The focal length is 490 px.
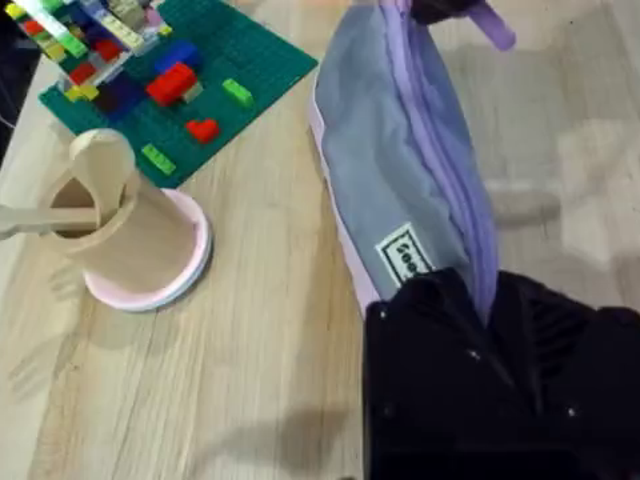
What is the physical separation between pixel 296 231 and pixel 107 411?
0.146 metres

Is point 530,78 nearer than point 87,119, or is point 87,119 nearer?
point 530,78

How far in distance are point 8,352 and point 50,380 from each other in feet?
0.122

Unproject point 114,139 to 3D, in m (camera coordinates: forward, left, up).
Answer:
(0.203, 0.083, 0.041)

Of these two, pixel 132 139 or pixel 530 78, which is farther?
pixel 132 139

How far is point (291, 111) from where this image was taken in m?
0.348

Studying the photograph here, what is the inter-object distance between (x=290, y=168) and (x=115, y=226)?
0.122 metres

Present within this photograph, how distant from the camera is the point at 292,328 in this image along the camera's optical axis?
276 millimetres

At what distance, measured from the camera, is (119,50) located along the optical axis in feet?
1.091

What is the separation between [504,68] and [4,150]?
1712 millimetres

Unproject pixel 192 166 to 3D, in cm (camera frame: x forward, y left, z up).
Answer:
(33.9, 8.6, 5.0)

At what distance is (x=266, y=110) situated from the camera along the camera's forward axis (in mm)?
353

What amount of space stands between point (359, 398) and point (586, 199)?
173 mm

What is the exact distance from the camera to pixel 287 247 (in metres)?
0.300

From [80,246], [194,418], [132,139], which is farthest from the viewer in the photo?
[132,139]

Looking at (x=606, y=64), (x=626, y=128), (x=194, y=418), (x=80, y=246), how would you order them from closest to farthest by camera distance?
(x=80, y=246) → (x=194, y=418) → (x=626, y=128) → (x=606, y=64)

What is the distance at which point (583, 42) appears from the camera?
325mm

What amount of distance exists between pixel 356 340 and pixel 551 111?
0.635 feet

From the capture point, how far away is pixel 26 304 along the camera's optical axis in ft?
1.052

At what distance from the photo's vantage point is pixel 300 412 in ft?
0.835

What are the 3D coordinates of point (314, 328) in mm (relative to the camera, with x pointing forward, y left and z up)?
(273, 3, -50)

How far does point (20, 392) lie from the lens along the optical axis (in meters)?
0.293

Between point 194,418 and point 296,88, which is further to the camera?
point 296,88
